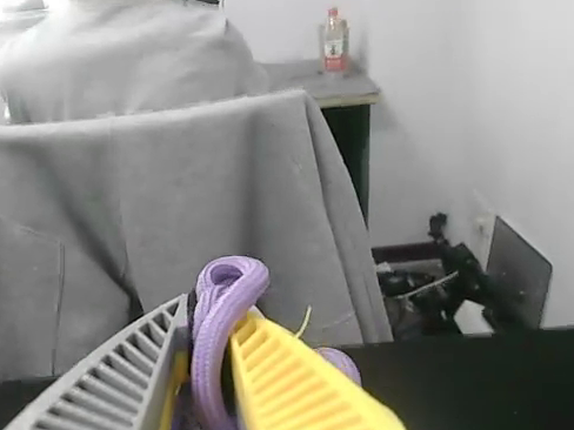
Depth estimate for the point at (169, 230), please. 64.7 centimeters.
Could you work out the distance between the point at (122, 232) and the point at (153, 126)? 14.2 centimeters.
How far do you reckon the point at (309, 143) is from the point at (167, 264)? 23.3 centimeters.
